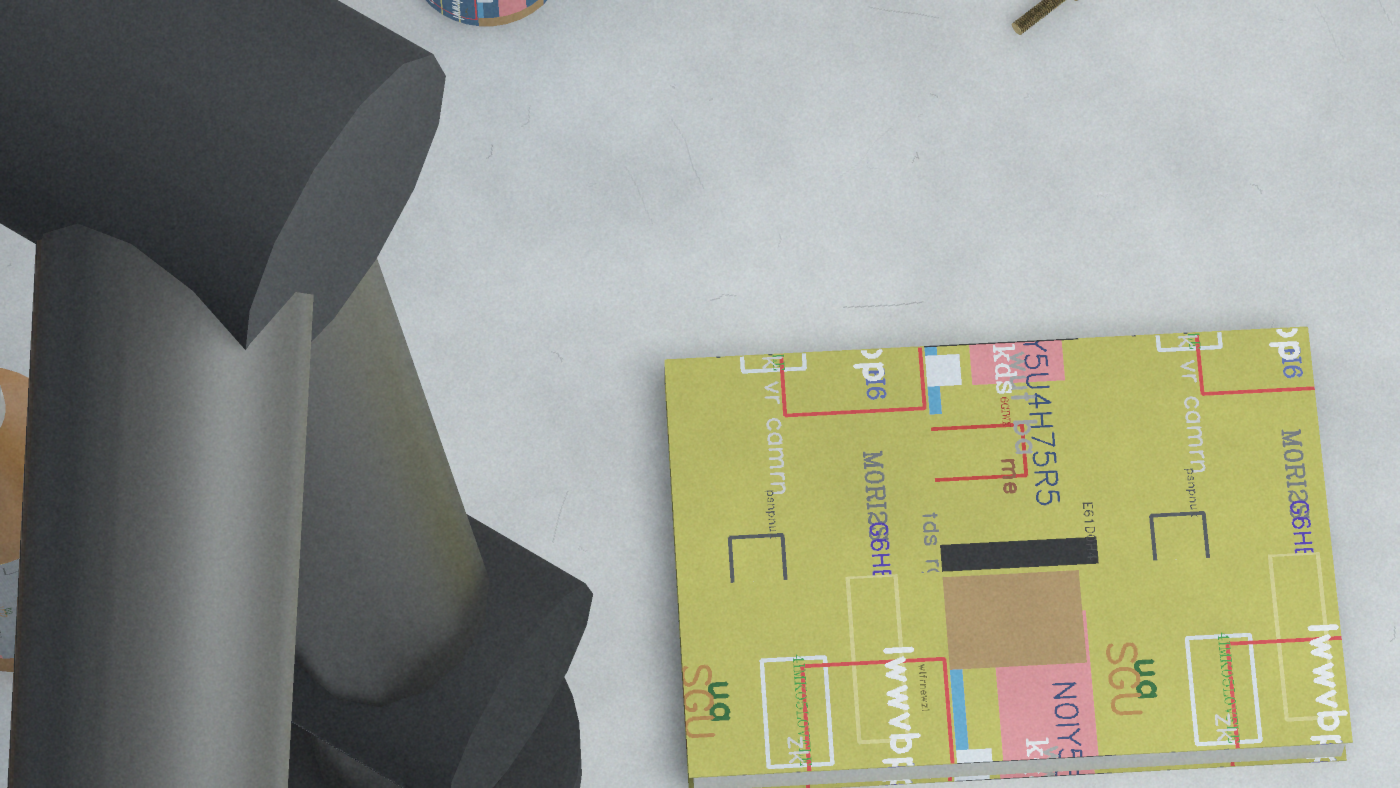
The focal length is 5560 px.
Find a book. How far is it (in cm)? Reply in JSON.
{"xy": [1004, 561], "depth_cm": 206.5}
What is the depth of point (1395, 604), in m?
2.08
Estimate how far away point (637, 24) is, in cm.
217.4
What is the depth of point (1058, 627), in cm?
205.5
